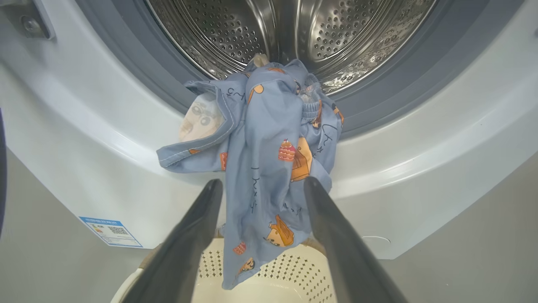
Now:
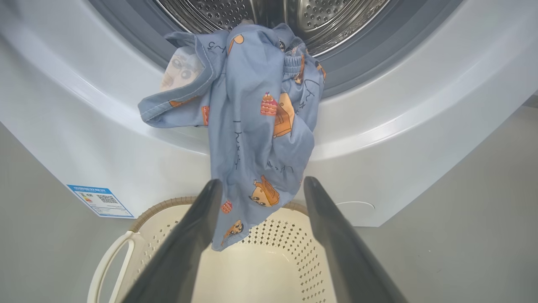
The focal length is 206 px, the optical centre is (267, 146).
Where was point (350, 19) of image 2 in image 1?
[359, 49]
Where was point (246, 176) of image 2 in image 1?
[262, 220]
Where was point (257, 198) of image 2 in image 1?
[272, 240]
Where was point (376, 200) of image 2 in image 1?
[392, 234]
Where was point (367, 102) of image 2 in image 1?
[384, 143]
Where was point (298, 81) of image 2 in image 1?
[316, 125]
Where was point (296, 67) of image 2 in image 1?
[313, 112]
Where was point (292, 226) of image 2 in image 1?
[305, 261]
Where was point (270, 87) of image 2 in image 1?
[289, 134]
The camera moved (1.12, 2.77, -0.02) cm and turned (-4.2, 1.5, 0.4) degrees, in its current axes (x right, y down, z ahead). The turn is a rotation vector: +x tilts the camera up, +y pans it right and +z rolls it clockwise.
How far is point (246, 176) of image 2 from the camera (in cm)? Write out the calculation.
Match in image 1: (262, 220)
Lens distortion: small
With the camera's turn undone = (262, 220) rotated by (4.2, -1.5, -0.4) degrees = (257, 203)
Disparity in y = 203 − 176 = 27 px
Pixels from centre = 203 − 146 = 57 px
Depth = (focal length × move down − pixels from centre × move ahead) ÷ disparity = (206 × 2.77 − 57 × (-0.02)) ÷ 27 = (570.62 − (-1.14)) ÷ 27 = 571.76 ÷ 27 = 21.2 cm
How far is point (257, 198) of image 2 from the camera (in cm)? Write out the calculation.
Match in image 1: (272, 240)
Lens distortion: small
With the camera's turn undone = (272, 240) rotated by (4.2, -1.5, -0.4) degrees = (267, 222)
Disparity in y = 222 − 198 = 24 px
Pixels from centre = 222 − 146 = 76 px
Depth = (focal length × move down − pixels from centre × move ahead) ÷ disparity = (206 × 2.77 − 76 × (-0.02)) ÷ 24 = (570.62 − (-1.52)) ÷ 24 = 572.14 ÷ 24 = 23.8 cm
